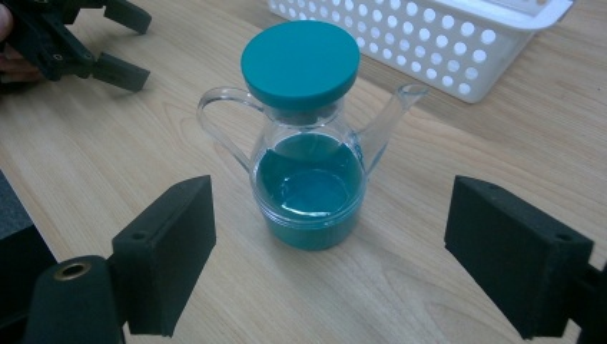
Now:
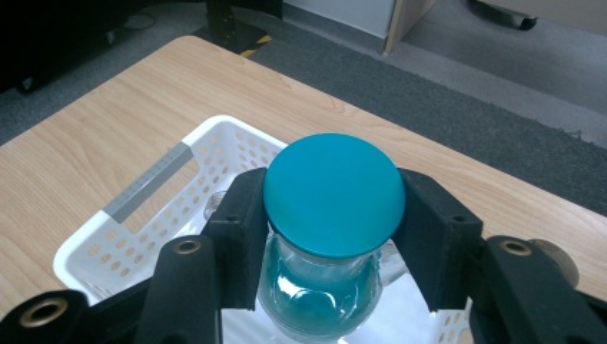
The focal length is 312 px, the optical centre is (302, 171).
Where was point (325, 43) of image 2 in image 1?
out of view
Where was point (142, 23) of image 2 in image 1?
out of view
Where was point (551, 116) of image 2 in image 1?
out of view
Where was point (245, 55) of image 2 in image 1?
out of view
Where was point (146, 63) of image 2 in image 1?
out of view
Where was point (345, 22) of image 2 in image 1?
out of view
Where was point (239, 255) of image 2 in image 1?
on the gripper
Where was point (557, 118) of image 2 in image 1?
out of view
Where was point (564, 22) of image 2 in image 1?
out of view
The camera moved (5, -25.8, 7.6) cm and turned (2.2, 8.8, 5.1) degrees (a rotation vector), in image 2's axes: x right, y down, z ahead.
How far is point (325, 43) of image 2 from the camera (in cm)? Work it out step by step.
Same point in image 1: out of view, so can't triangulate
Depth: about 154.1 cm
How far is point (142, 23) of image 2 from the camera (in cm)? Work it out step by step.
Same point in image 1: out of view, so can't triangulate
Depth: about 162.1 cm
